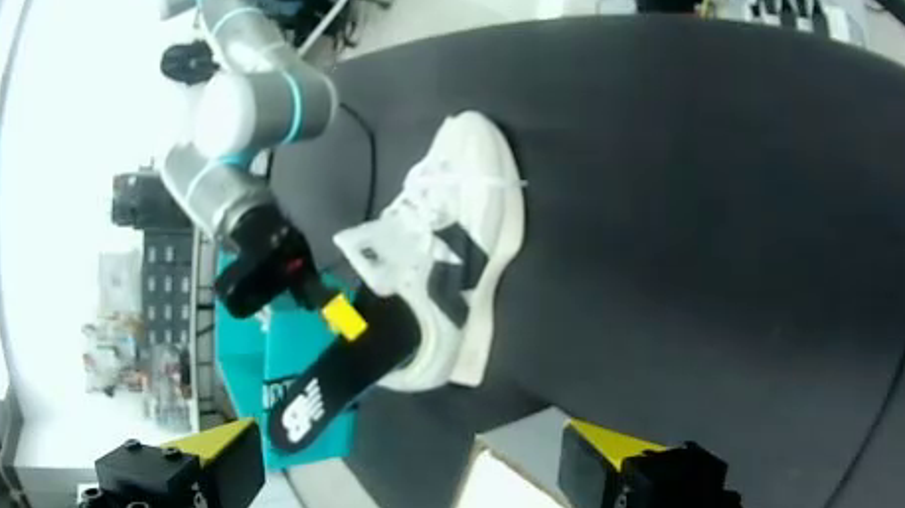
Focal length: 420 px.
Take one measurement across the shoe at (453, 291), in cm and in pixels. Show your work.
Real span ~ 23.0 cm
Opposite edges: (413, 166), (481, 378)
Apparent span = sqrt((481 - 413)**2 + (378 - 166)**2) = 223 px
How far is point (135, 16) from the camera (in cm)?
217.2
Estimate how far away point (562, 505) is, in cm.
23.4
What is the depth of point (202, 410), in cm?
334.9
